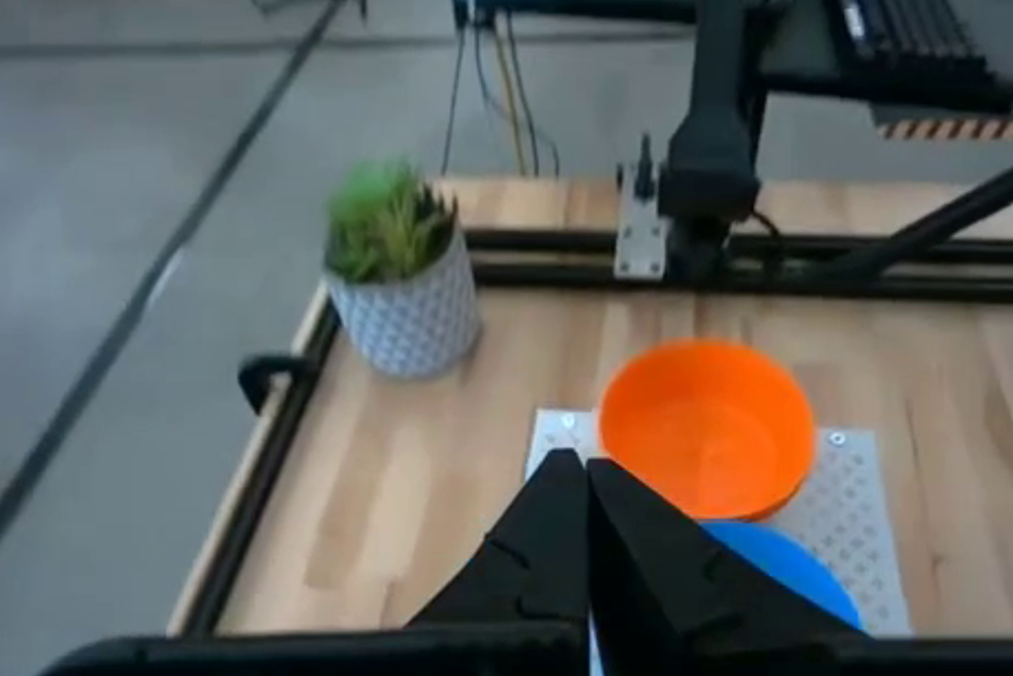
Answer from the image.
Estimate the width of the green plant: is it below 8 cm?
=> No
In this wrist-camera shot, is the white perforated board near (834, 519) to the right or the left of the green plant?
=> Right
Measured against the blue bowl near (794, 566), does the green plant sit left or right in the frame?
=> Left
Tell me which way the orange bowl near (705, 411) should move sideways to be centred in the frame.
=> Left
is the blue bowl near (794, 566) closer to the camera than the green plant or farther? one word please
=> Closer
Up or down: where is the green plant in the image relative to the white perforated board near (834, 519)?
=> Up
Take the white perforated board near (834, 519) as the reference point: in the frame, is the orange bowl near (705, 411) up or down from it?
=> Up
